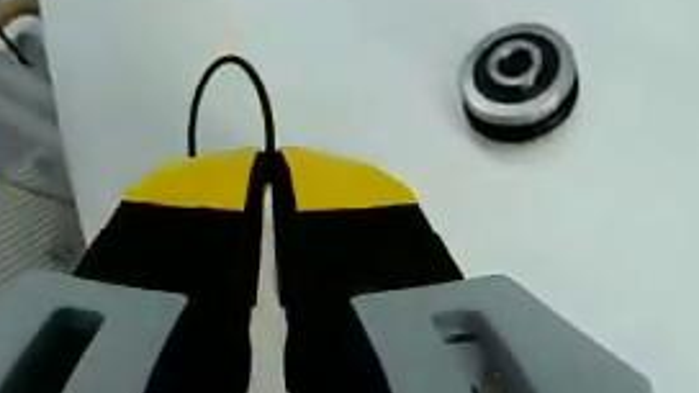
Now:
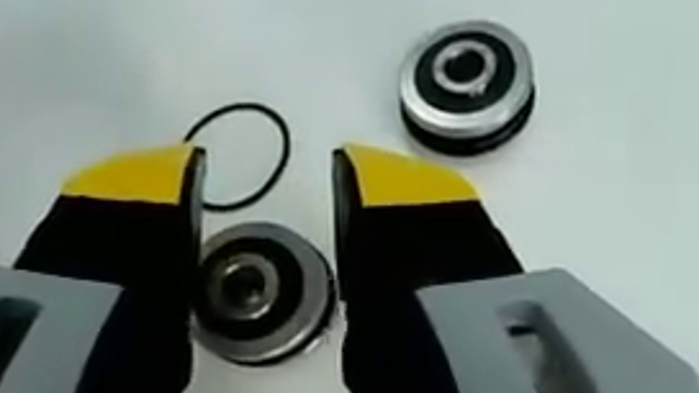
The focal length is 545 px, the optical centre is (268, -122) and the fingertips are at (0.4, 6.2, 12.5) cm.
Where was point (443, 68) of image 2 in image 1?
[497, 66]
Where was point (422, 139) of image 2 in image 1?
[481, 129]
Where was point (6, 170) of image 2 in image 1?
[98, 199]
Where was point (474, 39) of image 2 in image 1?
[522, 39]
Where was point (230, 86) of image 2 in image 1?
[302, 97]
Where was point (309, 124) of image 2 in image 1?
[375, 123]
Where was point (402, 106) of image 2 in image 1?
[463, 101]
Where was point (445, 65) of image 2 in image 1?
[499, 63]
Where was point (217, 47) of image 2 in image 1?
[285, 64]
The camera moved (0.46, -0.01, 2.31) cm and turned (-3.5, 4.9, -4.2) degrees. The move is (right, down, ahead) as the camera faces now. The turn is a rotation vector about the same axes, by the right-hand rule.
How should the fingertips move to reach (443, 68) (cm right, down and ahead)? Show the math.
In image 1: (497, 66)
Lens distortion: too large to triangulate
Depth ≈ 15.2 cm
Right of the camera ≈ 5.3 cm
Down from the camera ≈ 5.7 cm
From the fingertips = (right, down, depth) − fingertips = (5.3, 5.7, 15.2) − (0.4, 6.2, 12.5) = (4.9, -0.5, 2.7) cm
Would closing now pinch that exact spot? no
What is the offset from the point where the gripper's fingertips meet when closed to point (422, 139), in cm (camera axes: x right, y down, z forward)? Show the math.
In image 1: (481, 129)
Lens distortion: too large to triangulate
Depth ≈ 14.8 cm
Right of the camera ≈ 4.7 cm
Down from the camera ≈ 8.0 cm
From the fingertips = (right, down, depth) − fingertips = (4.7, 8.0, 14.8) − (0.4, 6.2, 12.5) = (4.3, 1.8, 2.3) cm
Would closing now pinch that exact spot? no
